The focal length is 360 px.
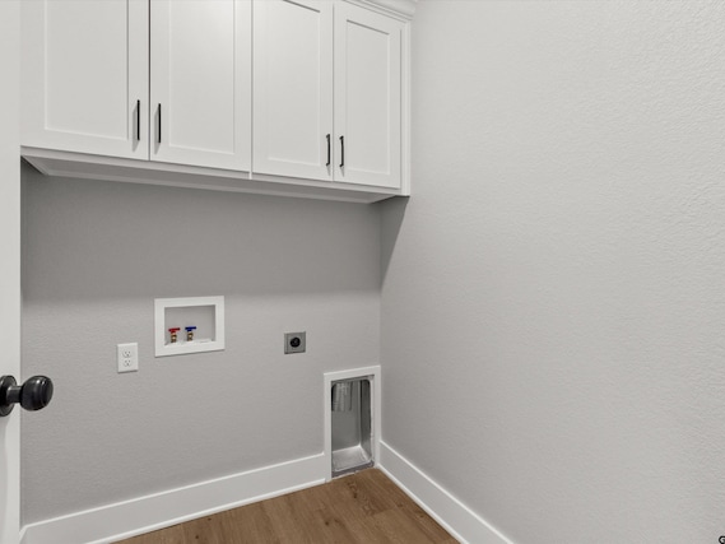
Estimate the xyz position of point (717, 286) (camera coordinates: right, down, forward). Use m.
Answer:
(0.79, 0.03, 0.82)

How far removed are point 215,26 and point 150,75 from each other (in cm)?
32

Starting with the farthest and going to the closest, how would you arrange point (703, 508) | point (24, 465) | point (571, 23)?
point (24, 465) → point (571, 23) → point (703, 508)

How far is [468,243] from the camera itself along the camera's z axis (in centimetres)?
147

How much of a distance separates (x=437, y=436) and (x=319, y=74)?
1.71m

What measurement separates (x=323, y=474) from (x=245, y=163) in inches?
63.0

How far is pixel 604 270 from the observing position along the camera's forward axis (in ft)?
3.36

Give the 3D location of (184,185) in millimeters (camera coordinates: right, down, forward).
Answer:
(-787, -382, 1557)

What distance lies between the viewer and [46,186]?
4.46 ft

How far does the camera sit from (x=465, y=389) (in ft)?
4.91

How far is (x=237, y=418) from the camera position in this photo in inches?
67.7

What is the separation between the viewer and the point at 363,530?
1.54 meters

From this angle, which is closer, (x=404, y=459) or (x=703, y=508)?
(x=703, y=508)

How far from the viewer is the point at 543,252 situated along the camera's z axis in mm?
1190

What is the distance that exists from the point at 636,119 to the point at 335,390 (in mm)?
1736

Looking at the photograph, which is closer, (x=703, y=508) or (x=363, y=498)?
(x=703, y=508)

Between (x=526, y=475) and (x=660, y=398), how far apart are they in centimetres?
55

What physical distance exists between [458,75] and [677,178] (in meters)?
0.93

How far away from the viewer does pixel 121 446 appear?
1.49 metres

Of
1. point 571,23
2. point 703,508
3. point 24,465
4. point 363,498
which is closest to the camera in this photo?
point 703,508

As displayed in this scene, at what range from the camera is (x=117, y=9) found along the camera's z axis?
3.97 ft

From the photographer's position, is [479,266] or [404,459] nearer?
[479,266]

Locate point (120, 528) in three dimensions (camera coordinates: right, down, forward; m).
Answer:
(-1.02, 1.08, 1.48)
